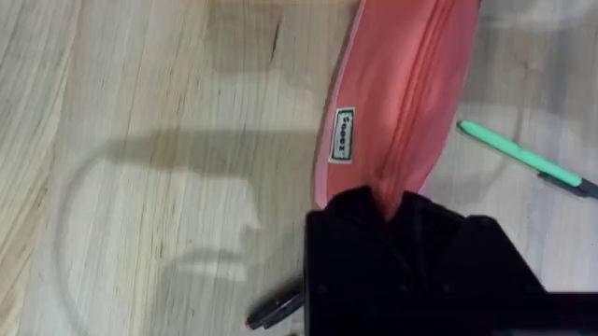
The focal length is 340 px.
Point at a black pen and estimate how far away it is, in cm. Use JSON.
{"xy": [276, 309], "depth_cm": 24.3}
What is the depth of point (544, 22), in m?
0.29
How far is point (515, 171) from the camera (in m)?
0.28
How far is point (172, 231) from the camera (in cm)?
24.3
